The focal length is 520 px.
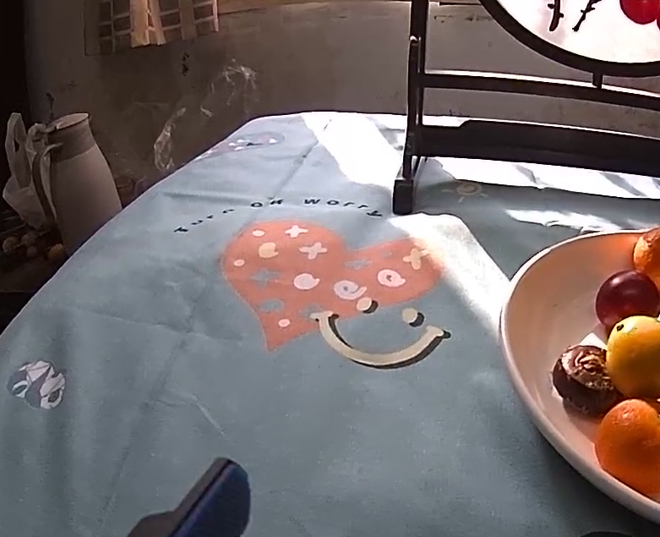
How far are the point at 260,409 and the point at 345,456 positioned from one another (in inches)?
2.08

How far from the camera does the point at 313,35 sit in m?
1.066

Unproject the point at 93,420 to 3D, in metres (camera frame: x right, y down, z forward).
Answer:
(-0.134, 0.078, 0.256)

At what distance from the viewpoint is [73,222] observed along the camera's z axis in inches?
35.48

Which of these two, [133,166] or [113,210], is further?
[133,166]

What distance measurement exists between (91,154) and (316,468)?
0.851 metres

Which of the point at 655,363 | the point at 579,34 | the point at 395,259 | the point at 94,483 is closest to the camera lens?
the point at 655,363

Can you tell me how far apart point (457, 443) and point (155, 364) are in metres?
0.176

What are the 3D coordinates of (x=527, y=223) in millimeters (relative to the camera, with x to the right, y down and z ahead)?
(158, -38, 398)

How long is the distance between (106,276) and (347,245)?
18.6 centimetres

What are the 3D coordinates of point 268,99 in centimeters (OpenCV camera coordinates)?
(-15.3, -38.3, 114.5)

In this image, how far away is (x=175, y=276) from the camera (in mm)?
359

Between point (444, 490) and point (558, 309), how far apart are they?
0.464 feet

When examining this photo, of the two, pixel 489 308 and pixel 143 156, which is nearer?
pixel 489 308

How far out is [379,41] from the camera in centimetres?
103.8

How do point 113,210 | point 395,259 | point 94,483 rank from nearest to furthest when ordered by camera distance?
1. point 94,483
2. point 395,259
3. point 113,210

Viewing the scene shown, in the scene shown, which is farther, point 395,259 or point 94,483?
point 395,259

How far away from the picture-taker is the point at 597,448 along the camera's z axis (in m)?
0.188

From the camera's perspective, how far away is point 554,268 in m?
0.305

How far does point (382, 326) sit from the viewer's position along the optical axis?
310mm

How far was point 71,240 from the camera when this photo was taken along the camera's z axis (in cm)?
92.3

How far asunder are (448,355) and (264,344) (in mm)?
107

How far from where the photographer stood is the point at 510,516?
19.3 cm
